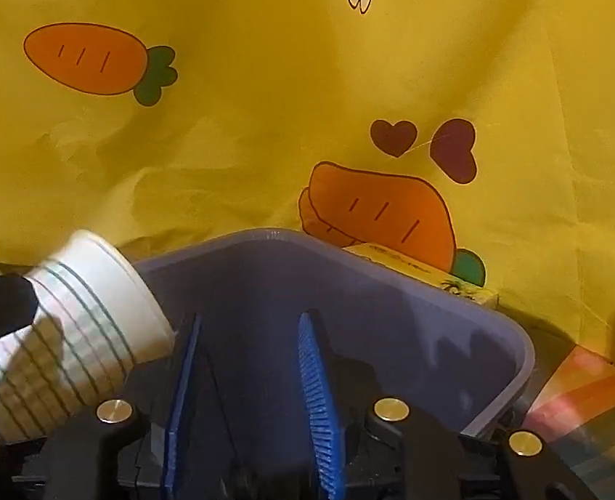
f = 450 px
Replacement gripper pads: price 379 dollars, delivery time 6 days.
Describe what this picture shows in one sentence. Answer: A gripper with blue-lined fingers is in front of an open grey bin, with a striped white cup to the left and a yellow sheet printed with carrots and hearts behind.
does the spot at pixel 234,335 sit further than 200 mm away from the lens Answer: Yep.
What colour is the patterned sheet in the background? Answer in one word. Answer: Yellow
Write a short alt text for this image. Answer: A robot gripper and a striped cup at an open bin, against a carrot-print backdrop.
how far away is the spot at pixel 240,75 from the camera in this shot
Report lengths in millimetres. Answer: 448
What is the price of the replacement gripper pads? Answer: The replacement gripper pads cost 379 dollars.
